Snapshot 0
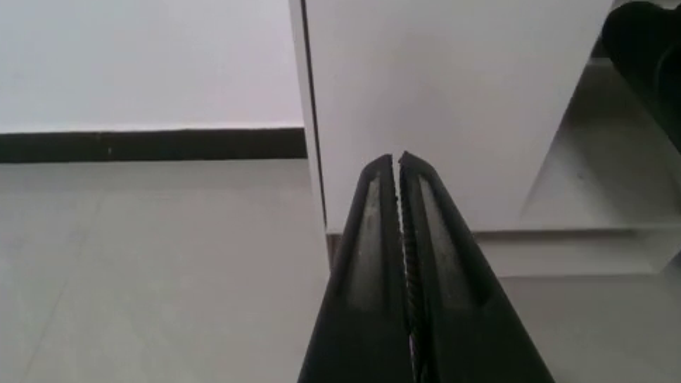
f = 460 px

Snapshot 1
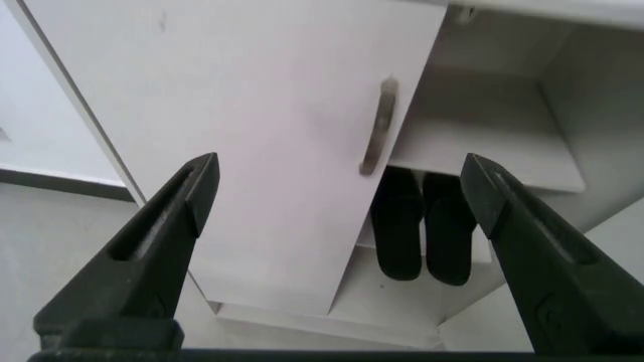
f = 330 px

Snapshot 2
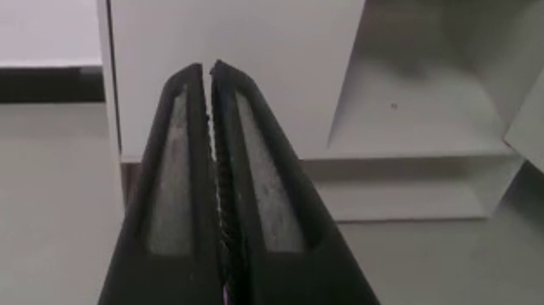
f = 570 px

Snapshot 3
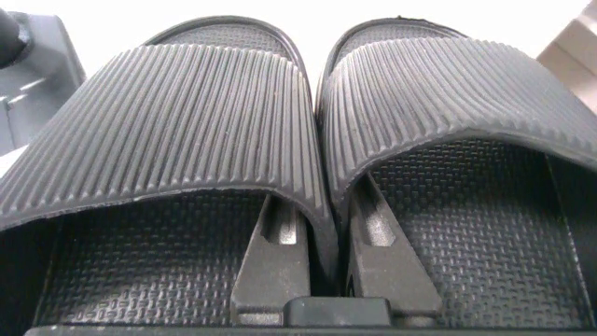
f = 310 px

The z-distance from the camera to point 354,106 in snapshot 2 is 25.6 in.
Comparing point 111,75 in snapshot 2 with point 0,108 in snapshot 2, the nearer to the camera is point 111,75 in snapshot 2.
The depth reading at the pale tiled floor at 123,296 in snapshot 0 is 23.0 in.
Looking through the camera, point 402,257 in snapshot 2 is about 27.2 in away.
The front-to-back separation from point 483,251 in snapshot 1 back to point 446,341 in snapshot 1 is 3.6 in.
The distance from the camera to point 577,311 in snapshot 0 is 22.1 in.
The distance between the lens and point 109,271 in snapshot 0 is 23.8 in.
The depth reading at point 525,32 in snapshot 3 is 14.3 in.
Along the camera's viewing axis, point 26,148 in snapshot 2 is 26.8 in out.
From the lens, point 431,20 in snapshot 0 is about 12.0 in away.
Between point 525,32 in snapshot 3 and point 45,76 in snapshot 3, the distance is 22.3 in.
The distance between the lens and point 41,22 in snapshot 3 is 14.8 in.
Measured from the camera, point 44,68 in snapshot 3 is 13.6 in away.
